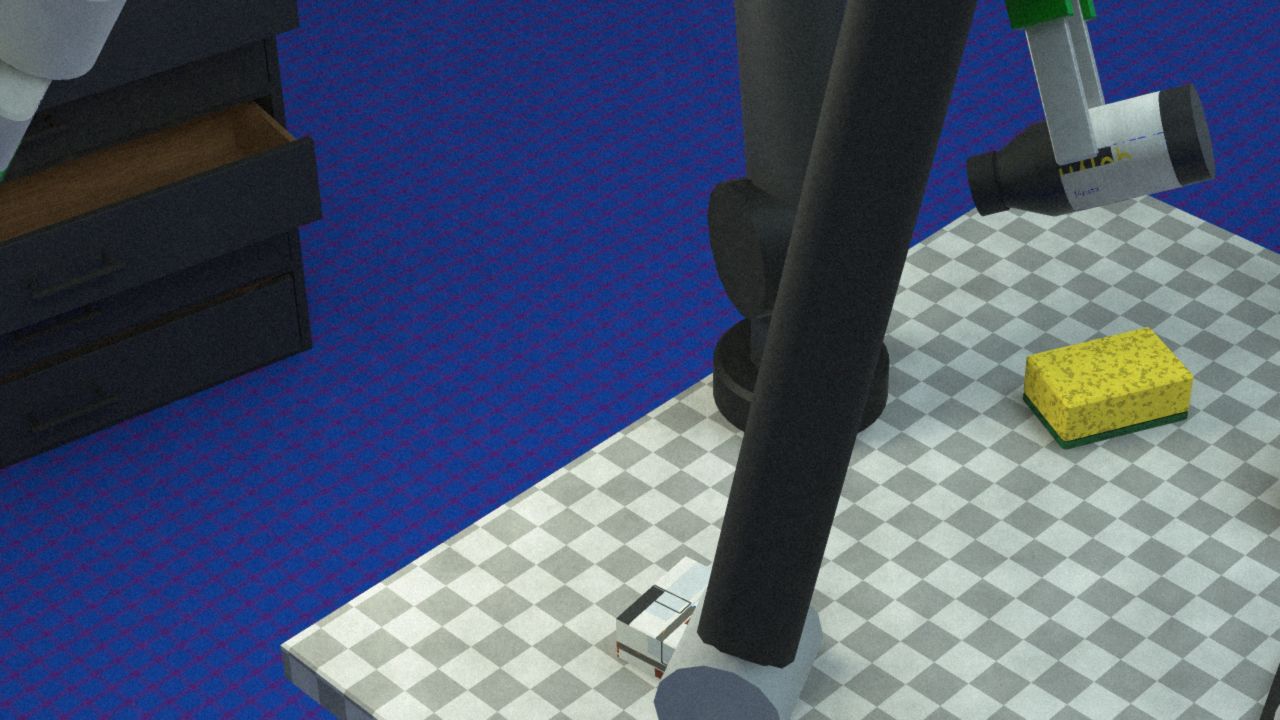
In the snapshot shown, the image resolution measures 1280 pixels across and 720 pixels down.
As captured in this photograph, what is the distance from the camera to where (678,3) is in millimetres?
3827

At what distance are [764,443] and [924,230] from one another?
7.189 feet

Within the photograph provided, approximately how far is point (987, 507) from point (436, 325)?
1.689 metres

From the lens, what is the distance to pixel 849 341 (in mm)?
1097

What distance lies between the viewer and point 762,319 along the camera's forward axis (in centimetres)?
156.5

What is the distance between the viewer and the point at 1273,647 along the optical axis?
1427mm

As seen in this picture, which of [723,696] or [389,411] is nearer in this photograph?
[723,696]

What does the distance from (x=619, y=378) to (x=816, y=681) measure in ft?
5.421

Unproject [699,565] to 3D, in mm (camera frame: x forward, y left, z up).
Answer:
(1446, -35, -121)

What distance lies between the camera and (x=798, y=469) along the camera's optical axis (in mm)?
1147

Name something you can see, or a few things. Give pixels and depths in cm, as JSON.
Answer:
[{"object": "bottle", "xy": [1121, 168], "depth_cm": 116.2}]

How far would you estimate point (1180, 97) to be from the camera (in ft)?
3.793

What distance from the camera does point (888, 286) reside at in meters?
1.085

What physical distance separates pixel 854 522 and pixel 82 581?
4.794ft

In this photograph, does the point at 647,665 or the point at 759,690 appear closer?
the point at 759,690

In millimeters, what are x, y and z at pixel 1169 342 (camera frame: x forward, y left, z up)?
(1668, -359, 12)

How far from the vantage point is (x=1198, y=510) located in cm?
152.7

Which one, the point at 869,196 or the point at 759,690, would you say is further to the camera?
the point at 759,690
